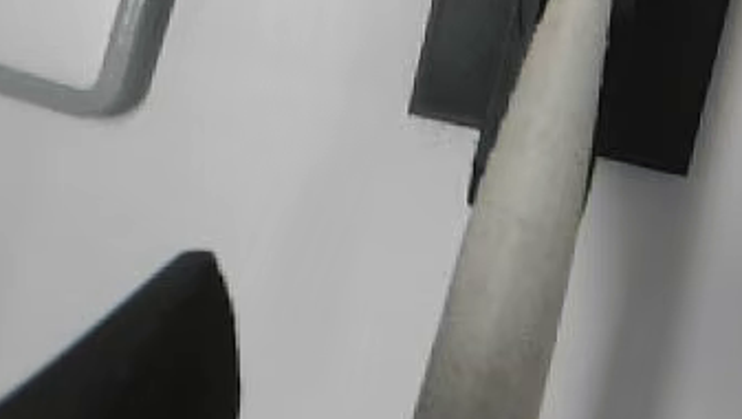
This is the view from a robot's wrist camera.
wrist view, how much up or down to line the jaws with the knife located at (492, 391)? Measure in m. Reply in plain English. About 0.029 m down.
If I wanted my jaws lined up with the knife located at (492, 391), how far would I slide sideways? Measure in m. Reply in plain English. Something like 0.003 m to the left.
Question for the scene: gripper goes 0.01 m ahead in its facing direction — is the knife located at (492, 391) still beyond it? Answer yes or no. yes
